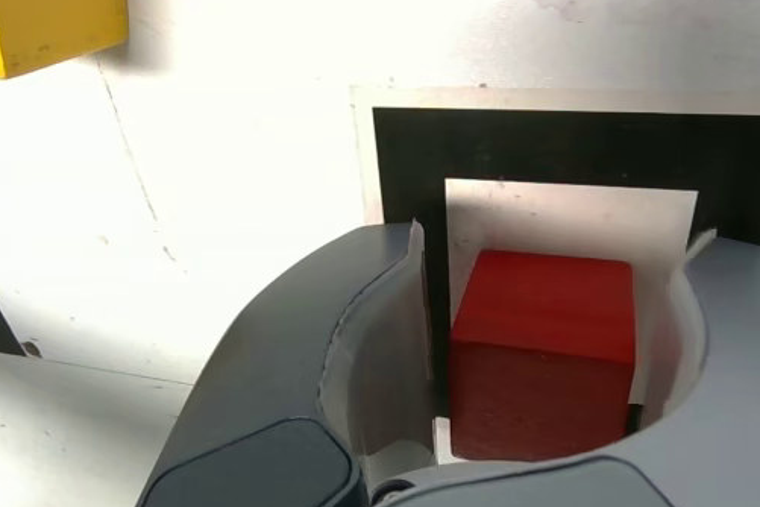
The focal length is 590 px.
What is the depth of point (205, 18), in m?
0.148
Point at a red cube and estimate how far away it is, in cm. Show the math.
Position in the image: (543, 336)
Opposite edges: (451, 355), (634, 355)
Size in the image = 634 − 451 = 183 px
True size ≈ 3.9 cm
Distance = focal length × true size ÷ size in the image = 590 × 3.9 ÷ 183 = 12.6 cm
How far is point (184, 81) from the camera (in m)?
0.159
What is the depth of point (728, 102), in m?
0.127
